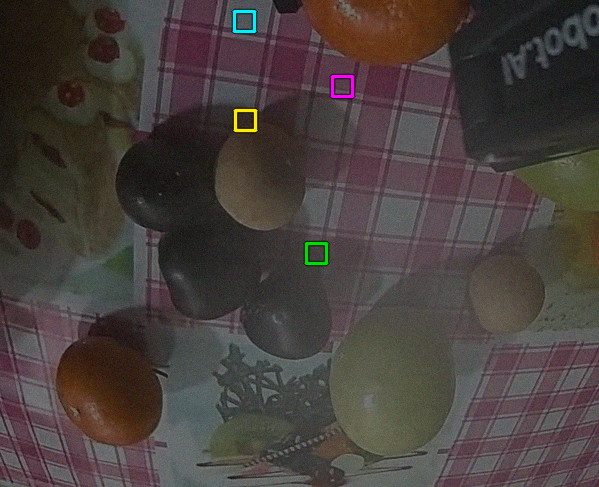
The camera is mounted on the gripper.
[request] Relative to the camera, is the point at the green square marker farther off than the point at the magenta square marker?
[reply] Yes.
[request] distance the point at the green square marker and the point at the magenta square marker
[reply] 5.1 centimeters.
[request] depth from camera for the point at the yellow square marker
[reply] 13.5 centimeters.
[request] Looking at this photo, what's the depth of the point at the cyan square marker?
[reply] 12.2 centimeters.
